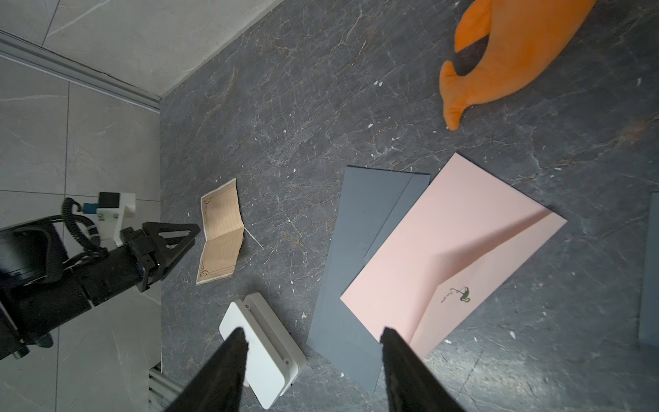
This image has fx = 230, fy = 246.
lateral correction for the pink paper envelope seen at (453, 250): right
